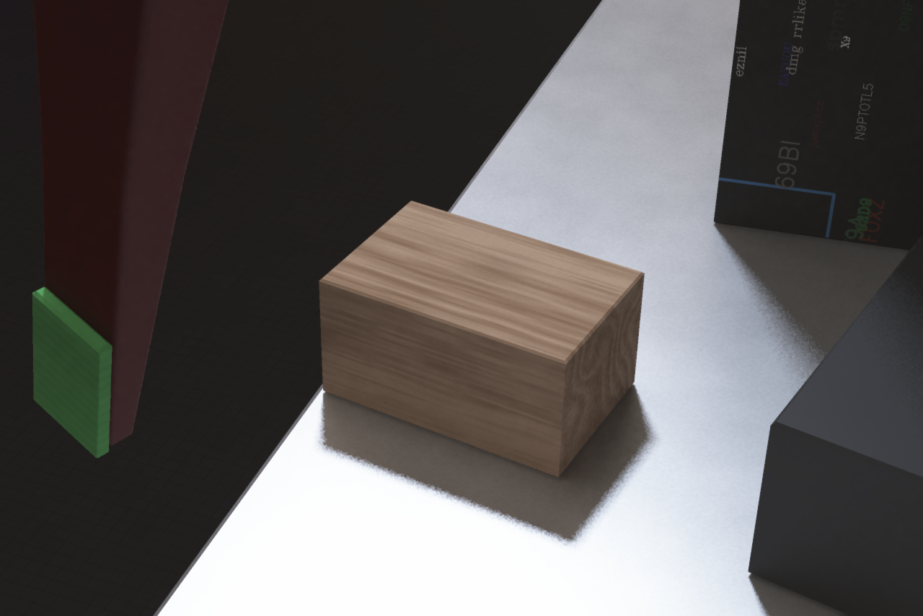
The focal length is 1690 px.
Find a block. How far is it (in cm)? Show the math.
Location: (481, 335)
Opposite edges: (319, 287), (632, 384)
Apparent size = √((632 − 319)² + (384 − 287)²) = 328 px
True size ≈ 7.6 cm
Depth = focal length × true size / apparent size = 1690 × 7.6 / 328 = 39.2 cm
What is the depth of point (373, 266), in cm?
38.0
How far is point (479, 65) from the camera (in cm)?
224.2
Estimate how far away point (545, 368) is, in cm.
35.5
